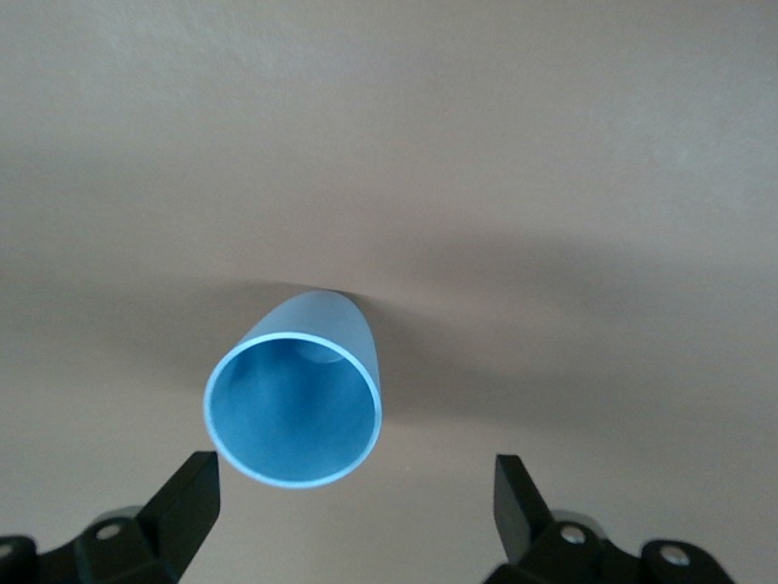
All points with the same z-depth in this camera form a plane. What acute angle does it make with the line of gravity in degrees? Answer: 73
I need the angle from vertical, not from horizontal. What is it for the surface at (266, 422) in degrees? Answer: 7
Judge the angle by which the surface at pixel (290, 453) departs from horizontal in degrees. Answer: 86
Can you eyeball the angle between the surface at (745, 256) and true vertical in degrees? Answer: 90
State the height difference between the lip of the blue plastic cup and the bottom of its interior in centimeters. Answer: 10
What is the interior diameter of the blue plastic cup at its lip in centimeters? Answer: 7
